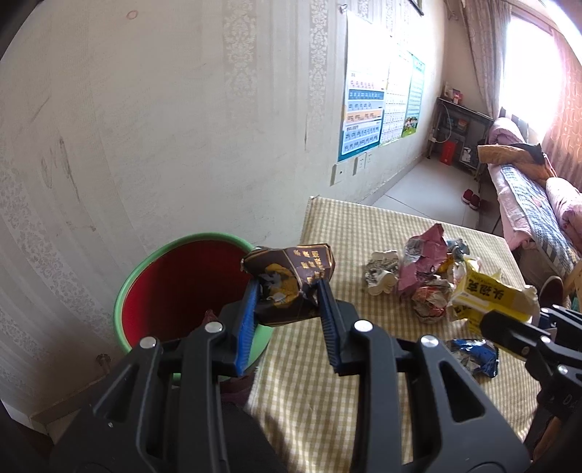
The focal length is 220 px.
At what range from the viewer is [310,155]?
684 mm

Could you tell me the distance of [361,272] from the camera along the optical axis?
343 mm

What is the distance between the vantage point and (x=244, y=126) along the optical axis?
462 mm

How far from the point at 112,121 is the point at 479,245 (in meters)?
0.79

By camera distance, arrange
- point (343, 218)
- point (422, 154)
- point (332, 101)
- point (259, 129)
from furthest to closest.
point (422, 154), point (332, 101), point (259, 129), point (343, 218)

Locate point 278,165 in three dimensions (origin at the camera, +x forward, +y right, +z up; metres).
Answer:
(0.606, -0.030, 0.176)

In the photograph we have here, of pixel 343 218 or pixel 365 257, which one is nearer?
pixel 365 257

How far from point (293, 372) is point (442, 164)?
8.613 feet

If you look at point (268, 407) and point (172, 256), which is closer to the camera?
point (268, 407)

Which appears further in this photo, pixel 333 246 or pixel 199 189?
pixel 199 189

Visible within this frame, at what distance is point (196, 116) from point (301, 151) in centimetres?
34.8

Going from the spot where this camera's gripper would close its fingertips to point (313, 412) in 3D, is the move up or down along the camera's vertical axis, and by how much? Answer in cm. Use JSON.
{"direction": "down", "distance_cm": 16.7}

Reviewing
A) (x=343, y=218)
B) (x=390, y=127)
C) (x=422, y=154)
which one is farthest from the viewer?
(x=422, y=154)

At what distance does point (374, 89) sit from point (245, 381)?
3.399 ft

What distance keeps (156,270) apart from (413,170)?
2.07 metres

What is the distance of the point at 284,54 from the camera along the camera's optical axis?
0.42 meters

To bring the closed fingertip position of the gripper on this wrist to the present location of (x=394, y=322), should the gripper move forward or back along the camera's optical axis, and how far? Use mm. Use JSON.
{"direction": "forward", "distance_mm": 141}

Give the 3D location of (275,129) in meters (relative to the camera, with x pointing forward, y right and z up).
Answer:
(0.532, -0.036, 0.255)

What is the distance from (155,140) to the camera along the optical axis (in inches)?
13.18

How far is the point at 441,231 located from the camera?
0.31 m

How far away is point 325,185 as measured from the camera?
0.83 m

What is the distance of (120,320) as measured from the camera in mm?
227

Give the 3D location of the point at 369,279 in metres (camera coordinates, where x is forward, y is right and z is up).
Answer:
(0.311, 0.119, -0.075)

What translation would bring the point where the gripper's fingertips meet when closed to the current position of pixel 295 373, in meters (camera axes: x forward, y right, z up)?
(0.093, 0.008, -0.134)

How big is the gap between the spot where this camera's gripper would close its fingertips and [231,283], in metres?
0.30

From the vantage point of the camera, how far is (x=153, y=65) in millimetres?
250

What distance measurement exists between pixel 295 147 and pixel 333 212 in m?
0.26
